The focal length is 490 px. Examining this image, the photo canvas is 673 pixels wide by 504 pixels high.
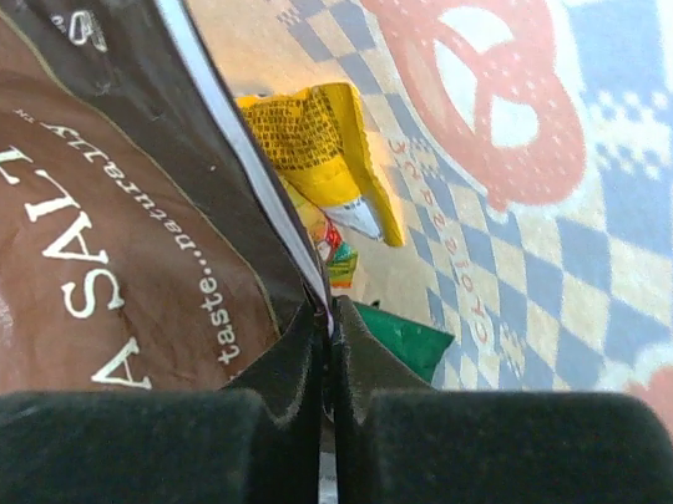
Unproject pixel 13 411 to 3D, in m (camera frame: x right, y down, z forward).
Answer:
(-0.023, 0.011, 0.034)

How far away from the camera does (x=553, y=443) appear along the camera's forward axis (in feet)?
0.106

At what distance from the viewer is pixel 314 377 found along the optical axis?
0.281 ft

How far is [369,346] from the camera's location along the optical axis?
0.333ft

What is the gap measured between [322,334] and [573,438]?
0.083 metres

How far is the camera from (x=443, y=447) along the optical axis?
3.2cm

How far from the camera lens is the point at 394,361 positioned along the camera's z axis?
94mm

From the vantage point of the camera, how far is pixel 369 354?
9.7 cm

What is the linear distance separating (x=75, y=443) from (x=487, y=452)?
0.027 meters

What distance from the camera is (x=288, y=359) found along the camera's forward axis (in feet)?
0.311

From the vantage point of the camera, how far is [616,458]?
32 millimetres

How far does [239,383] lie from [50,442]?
0.170 ft

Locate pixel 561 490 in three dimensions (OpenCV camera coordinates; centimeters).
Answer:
(1.4, 1.5, 3.0)

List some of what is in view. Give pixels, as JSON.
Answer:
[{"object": "green packet", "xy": [404, 340]}, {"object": "brown pouch", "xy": [86, 234]}, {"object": "yellow packet", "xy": [323, 147]}, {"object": "red-orange packet", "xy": [339, 253]}, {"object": "paper bag", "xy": [572, 259]}]
